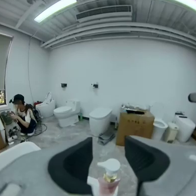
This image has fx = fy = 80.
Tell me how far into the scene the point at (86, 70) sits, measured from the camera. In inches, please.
Roughly 84.1 inches from the viewpoint.
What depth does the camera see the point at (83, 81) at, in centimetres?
I'd estimate 220.7 centimetres.
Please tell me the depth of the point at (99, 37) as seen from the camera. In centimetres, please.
It's about 185.1 centimetres away.
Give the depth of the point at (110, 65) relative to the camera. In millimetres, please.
Around 1894 millimetres.
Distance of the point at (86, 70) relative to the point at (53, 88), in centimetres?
Approximately 150.1 centimetres.
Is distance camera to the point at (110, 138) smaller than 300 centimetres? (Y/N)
Y.
